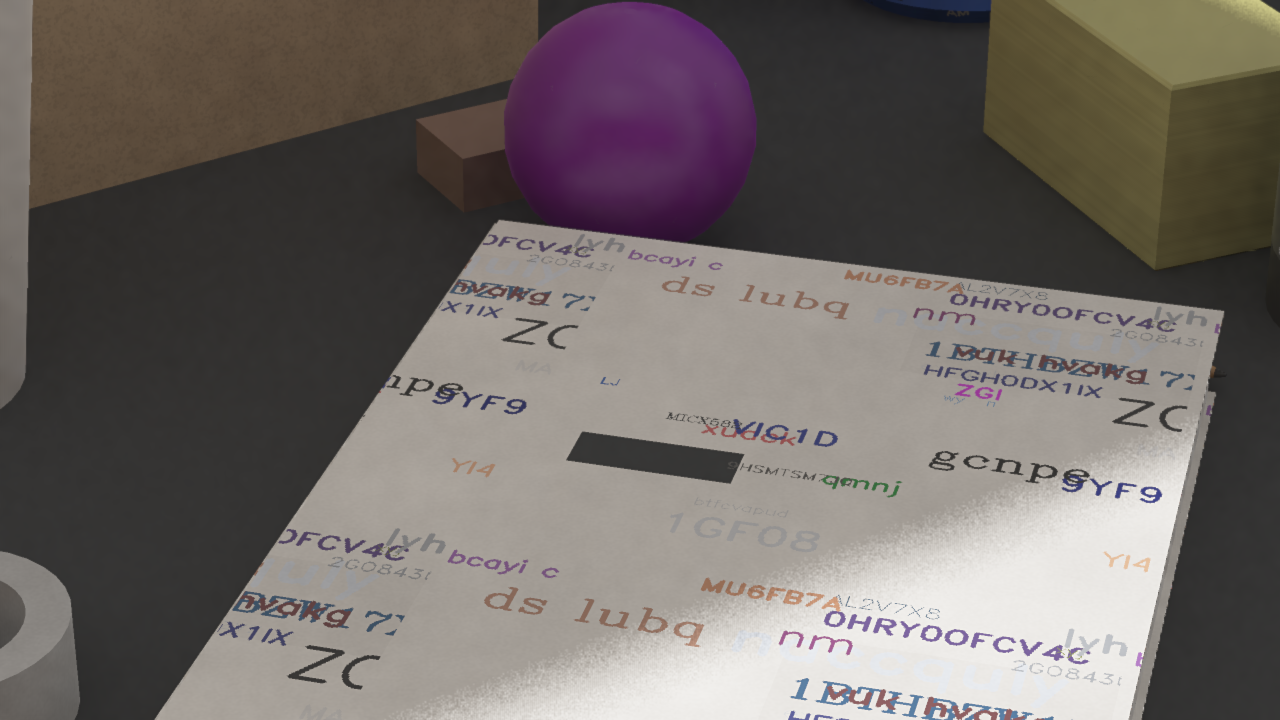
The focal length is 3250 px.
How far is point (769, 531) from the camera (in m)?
0.595
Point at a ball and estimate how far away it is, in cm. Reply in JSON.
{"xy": [630, 124], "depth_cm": 70.0}
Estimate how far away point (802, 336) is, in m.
0.661
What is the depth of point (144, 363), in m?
0.691
